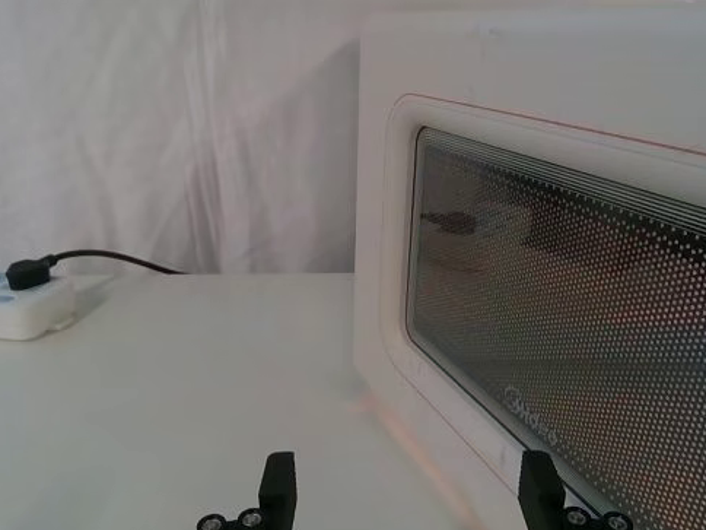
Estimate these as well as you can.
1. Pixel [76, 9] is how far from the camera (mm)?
The depth is 588 mm.
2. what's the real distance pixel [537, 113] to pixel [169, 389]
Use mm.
Straight line: 318 mm.
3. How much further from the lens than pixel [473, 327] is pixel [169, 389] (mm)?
Around 134 mm deeper.
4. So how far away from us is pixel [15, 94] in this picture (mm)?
Approximately 608 mm.
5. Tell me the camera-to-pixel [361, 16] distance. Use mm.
I'd estimate 610 mm.
